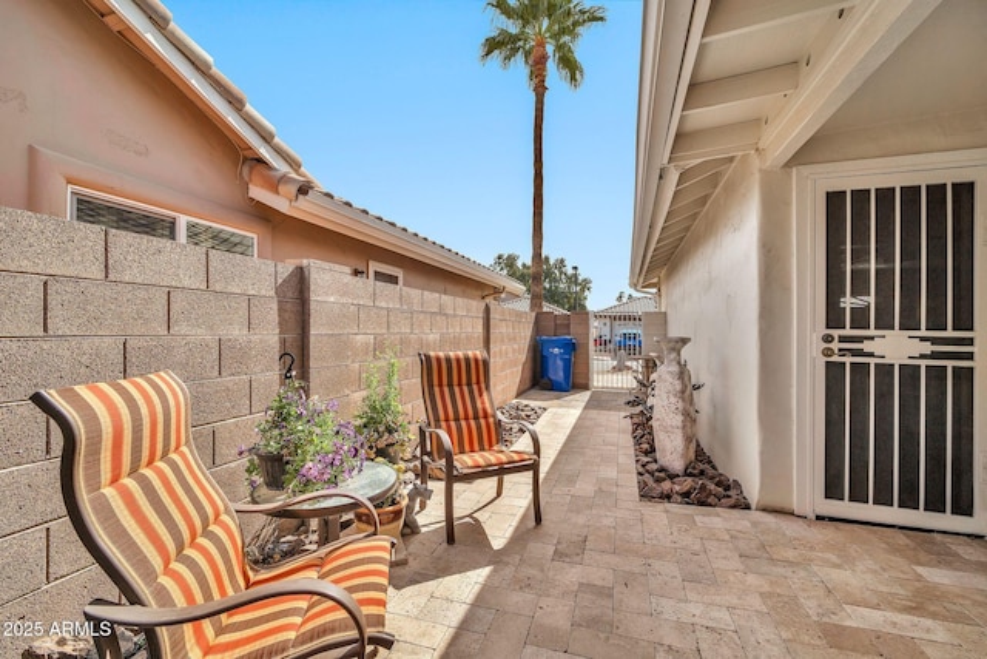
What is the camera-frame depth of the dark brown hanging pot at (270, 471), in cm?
220.5
